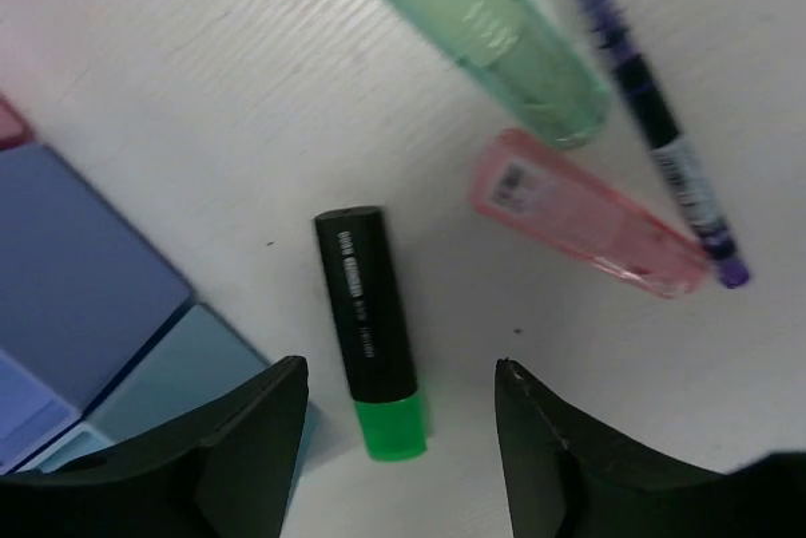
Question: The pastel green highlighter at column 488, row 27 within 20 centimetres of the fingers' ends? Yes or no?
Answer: Yes

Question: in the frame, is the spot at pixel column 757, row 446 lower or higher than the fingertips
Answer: Lower

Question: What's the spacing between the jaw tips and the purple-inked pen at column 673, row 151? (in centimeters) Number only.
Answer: 10.4

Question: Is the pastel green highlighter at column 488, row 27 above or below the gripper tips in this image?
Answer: Above

